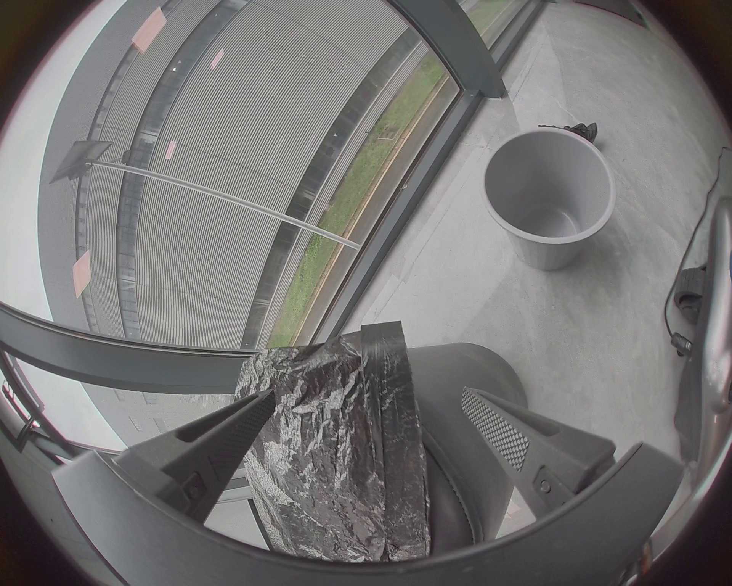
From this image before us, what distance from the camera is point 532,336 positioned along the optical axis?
1.226 ft

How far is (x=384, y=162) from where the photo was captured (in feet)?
1.940

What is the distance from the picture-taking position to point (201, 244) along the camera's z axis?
17.34 inches

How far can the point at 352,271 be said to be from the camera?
0.784 m

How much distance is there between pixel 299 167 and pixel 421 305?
547 millimetres

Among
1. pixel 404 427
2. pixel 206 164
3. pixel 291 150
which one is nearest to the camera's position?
pixel 404 427

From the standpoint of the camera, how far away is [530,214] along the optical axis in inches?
15.30

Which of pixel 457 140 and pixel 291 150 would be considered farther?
pixel 457 140

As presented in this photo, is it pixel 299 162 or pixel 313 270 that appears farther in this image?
pixel 313 270

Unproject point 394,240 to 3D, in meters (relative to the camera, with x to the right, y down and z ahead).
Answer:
(0.104, -0.196, 0.700)

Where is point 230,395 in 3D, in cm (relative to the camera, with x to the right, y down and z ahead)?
(-50.6, 37.8, 59.3)

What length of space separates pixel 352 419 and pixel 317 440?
32 mm

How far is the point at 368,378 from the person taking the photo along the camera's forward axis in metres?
0.104

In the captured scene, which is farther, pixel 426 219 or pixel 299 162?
pixel 426 219

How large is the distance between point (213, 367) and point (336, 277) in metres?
0.596

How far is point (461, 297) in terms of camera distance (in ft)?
1.708

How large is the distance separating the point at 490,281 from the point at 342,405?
0.509 metres

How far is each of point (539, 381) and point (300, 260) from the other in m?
0.767

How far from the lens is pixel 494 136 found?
1.556 ft

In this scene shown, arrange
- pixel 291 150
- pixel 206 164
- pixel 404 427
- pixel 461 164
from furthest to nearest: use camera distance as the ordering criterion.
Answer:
pixel 461 164, pixel 291 150, pixel 206 164, pixel 404 427

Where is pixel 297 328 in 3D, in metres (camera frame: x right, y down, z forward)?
(-0.294, 0.148, 0.814)

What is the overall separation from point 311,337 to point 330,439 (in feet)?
2.714

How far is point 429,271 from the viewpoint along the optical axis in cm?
60.5
